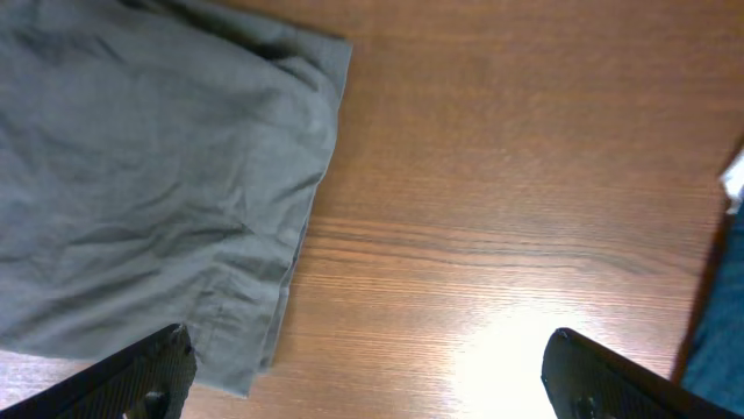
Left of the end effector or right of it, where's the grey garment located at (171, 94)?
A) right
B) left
B) left
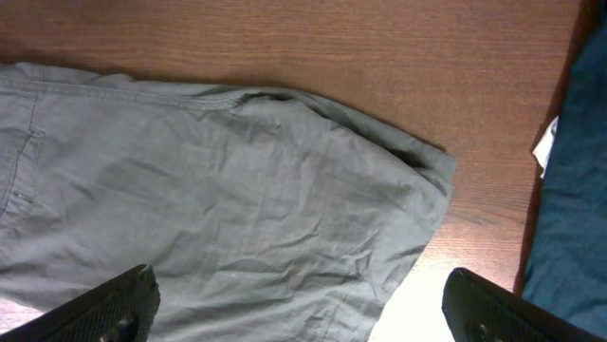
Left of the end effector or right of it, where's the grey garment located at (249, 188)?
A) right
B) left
B) left
